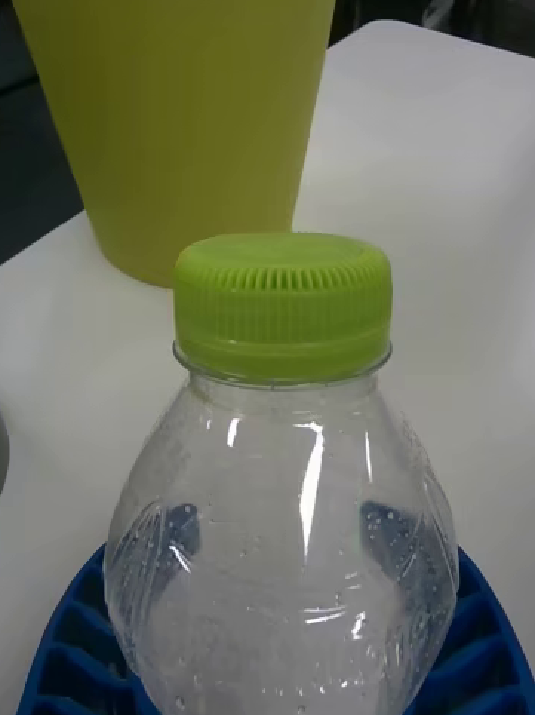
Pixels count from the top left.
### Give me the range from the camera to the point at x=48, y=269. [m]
0.437 metres.

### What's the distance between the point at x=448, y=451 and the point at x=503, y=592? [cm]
8.3 centimetres.

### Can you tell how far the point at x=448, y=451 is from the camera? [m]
0.348 metres.

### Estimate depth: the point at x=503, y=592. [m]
0.295 metres.

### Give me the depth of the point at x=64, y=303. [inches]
16.3 inches.

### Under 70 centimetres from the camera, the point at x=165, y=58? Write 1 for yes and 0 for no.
1

